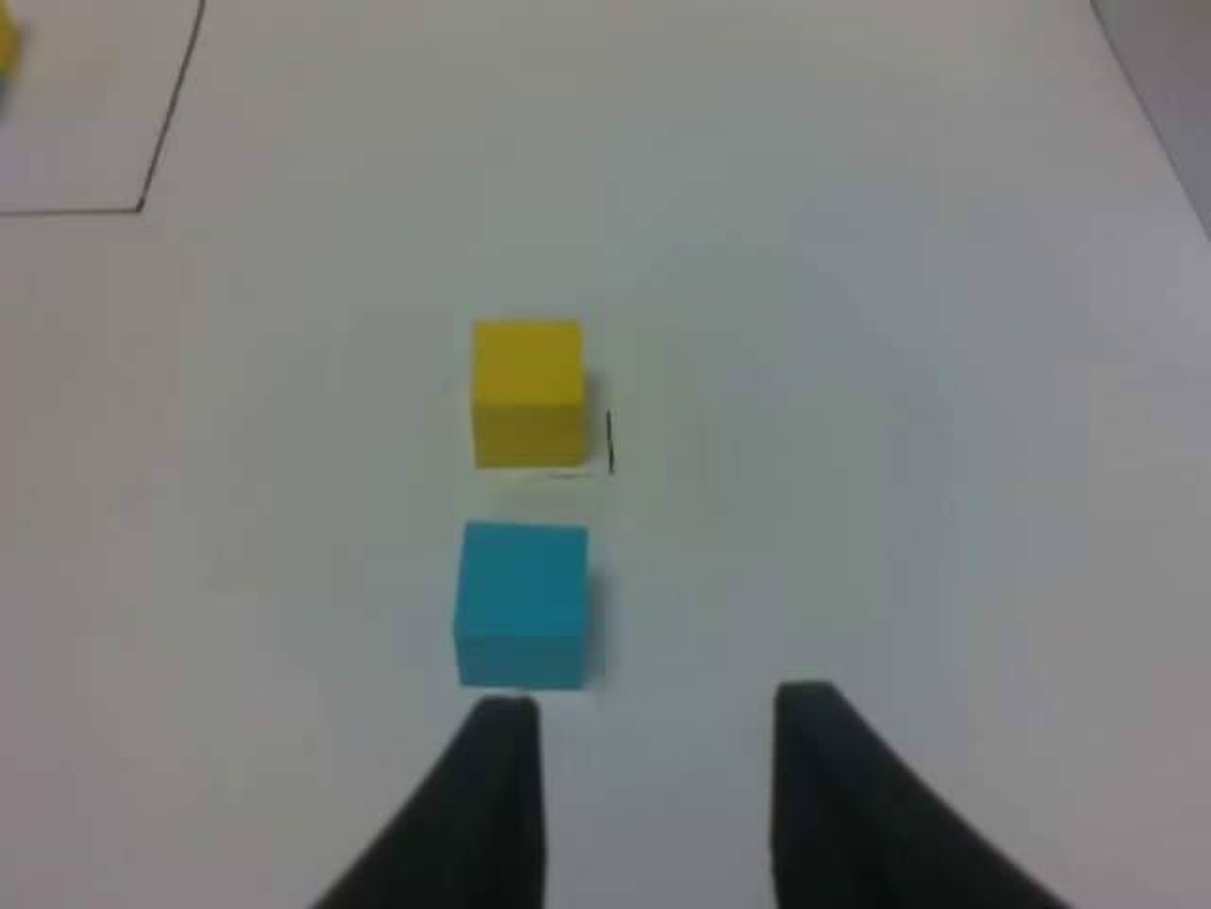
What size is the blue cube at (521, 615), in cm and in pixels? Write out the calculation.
Physical span: about 5.4 cm
Edge pixels: (521, 525), (521, 688)
Apparent span = 688 - 525 = 163 px
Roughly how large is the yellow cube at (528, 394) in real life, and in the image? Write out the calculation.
Physical span: about 5.4 cm
Edge pixels: (528, 322), (528, 466)
Apparent span = 466 - 322 = 144 px
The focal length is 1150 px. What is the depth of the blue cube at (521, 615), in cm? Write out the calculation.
Depth = focal length * physical span / apparent span = 1150 * 5.4 / 163 = 38.1 cm
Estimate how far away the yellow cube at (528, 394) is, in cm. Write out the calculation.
Depth = focal length * physical span / apparent span = 1150 * 5.4 / 144 = 43.1 cm
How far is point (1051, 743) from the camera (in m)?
0.39
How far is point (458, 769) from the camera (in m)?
0.10
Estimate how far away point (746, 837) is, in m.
0.36
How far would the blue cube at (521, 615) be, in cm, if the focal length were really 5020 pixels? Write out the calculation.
Depth = focal length * physical span / apparent span = 5020 * 5.4 / 163 = 166.3 cm
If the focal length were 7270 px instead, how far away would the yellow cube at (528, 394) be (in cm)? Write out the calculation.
Depth = focal length * physical span / apparent span = 7270 * 5.4 / 144 = 272.6 cm
